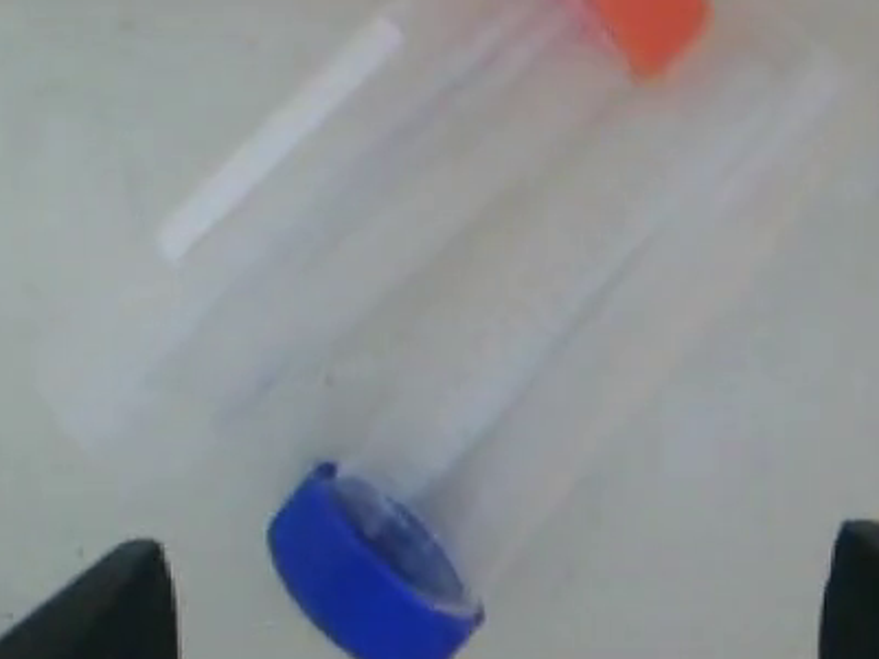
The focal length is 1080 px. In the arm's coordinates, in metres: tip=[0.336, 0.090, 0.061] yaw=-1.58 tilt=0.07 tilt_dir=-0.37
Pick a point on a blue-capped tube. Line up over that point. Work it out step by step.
Blue-capped tube: pixel (529, 412)
Going straight down, the gripper lands at: (484, 416)
Error right in the picture ≈ 0.008 m
Error up in the picture ≈ 0.000 m
Picture right, in the arm's axes = (cos(yaw), sin(yaw)) = (cos(-1.58), sin(-1.58)) = (-0.009, -1.000)
Picture up, in the arm's axes = (-sin(yaw), cos(yaw)) = (1.000, -0.009)
Move = error right × picture right + error up × picture up = 0.008 × (-0.009, -1.000) + 0.000 × (1.000, -0.009) = (0.000, -0.008) m
Goal = tip + move = (0.336, 0.090) + (0.000, -0.008) = (0.336, 0.082) m
Length of the move = √(0.000² + (-0.008)²) = 0.008 m
Lined up before the move (within 0.02 m)? 0.008 < 0.02, so yes
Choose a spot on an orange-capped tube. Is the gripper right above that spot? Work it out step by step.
Orange-capped tube: pixel (461, 84)
Going straight down, the gripper lands at: (484, 416)
Error right in the picture ≈ -0.004 m
Error up in the picture ≈ 0.052 m
Picture right, in the arm's axes = (cos(yaw), sin(yaw)) = (cos(-1.58), sin(-1.58)) = (-0.009, -1.000)
Picture up, in the arm's axes = (-sin(yaw), cos(yaw)) = (1.000, -0.009)
Move = error right × picture right + error up × picture up = -0.004 × (-0.009, -1.000) + 0.052 × (1.000, -0.009) = (0.052, 0.004) m
Goal = tip + move = (0.336, 0.090) + (0.052, 0.004) = (0.388, 0.094) m
Length of the move = √(0.052² + 0.004²) = 0.052 m
Lined up (within 0.02 m)? 0.052 ≥ 0.02, so no
